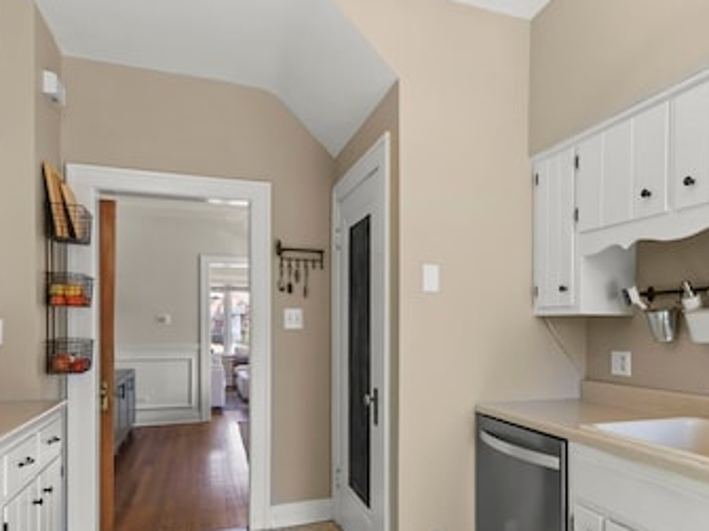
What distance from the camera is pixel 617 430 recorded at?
5.88 feet

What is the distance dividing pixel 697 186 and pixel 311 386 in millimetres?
2566

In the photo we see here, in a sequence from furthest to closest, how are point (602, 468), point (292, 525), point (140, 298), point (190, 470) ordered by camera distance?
point (140, 298)
point (190, 470)
point (292, 525)
point (602, 468)

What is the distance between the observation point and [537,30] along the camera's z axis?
2.80 metres

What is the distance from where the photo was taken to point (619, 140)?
6.99 ft

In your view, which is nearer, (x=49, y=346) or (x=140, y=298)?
(x=49, y=346)

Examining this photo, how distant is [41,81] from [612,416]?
311 cm

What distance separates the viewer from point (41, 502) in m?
2.29

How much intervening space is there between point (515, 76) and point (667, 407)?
5.64ft

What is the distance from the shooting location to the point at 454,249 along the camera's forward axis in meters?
2.56

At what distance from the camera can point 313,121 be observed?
3.62 meters

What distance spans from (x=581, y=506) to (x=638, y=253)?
121 cm

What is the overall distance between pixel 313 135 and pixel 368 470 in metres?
2.18

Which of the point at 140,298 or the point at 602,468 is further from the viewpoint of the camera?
the point at 140,298

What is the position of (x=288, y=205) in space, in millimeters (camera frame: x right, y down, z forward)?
(-400, -364, 3699)

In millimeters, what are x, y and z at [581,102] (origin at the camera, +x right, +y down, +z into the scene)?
(997, -697, 2404)

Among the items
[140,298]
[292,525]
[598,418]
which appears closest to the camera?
[598,418]

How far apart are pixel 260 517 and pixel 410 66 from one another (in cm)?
271

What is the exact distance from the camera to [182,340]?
7576mm

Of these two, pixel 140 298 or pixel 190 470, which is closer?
pixel 190 470

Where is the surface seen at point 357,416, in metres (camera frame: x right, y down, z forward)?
(0.03, 0.87, 3.08)

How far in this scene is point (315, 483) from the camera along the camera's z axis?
11.5ft

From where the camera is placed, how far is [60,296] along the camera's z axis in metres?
2.99
